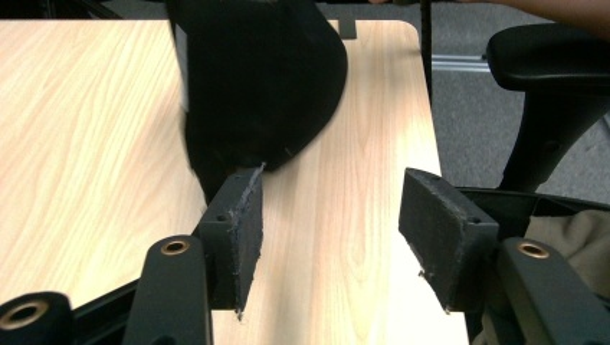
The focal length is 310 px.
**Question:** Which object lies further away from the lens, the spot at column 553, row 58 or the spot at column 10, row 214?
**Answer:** It would be the spot at column 553, row 58.

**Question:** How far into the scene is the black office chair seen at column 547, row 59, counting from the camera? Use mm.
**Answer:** 309 mm, roughly.

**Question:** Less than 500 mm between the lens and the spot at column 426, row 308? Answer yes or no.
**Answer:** Yes.

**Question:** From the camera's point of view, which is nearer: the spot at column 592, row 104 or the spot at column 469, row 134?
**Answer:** The spot at column 592, row 104, it seems.

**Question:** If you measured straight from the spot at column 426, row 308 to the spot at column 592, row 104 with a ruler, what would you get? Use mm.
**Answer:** My estimate is 322 mm.

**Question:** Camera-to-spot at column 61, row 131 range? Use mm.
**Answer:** 317 mm, roughly.

